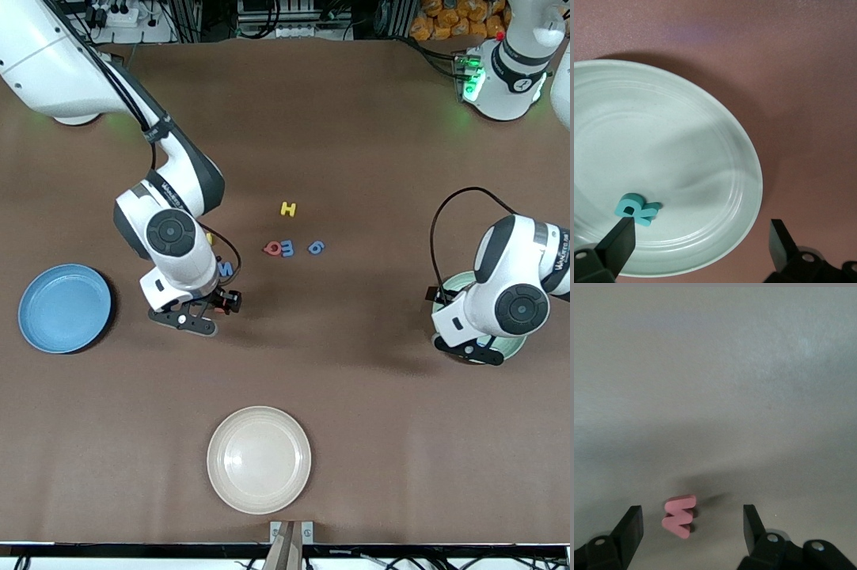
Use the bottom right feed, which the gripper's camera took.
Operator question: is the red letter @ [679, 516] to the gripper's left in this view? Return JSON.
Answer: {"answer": true}
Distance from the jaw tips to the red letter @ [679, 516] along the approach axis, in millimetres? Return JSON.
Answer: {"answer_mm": 22}
